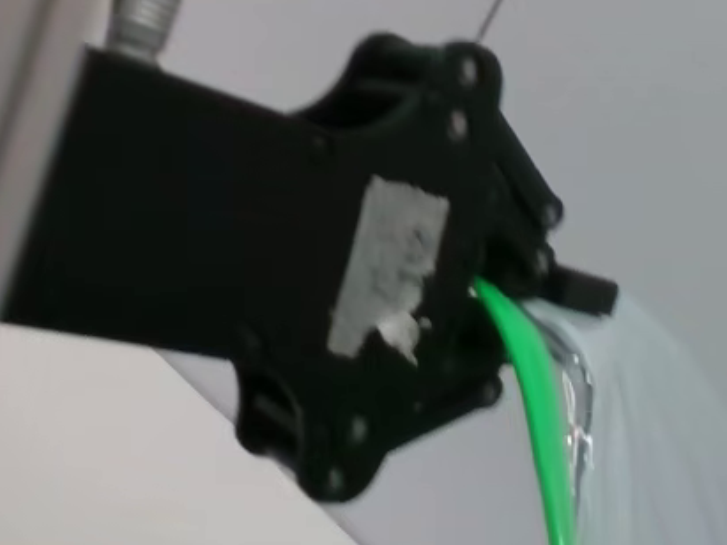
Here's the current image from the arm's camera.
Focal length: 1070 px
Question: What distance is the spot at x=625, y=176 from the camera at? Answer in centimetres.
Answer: 39.9 centimeters.

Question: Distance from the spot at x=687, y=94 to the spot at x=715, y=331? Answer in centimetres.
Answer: 8.4 centimeters.

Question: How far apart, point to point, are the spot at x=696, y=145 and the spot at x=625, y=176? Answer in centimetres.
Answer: 2.8 centimeters.

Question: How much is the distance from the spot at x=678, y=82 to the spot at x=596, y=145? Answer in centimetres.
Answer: 3.7 centimeters.

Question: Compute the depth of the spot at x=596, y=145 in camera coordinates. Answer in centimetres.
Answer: 40.7 centimeters.

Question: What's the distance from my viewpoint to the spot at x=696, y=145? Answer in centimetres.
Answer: 38.4 centimeters.

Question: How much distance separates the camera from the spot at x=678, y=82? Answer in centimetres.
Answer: 38.8 centimeters.

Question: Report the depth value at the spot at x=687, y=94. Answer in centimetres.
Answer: 38.6 centimeters.

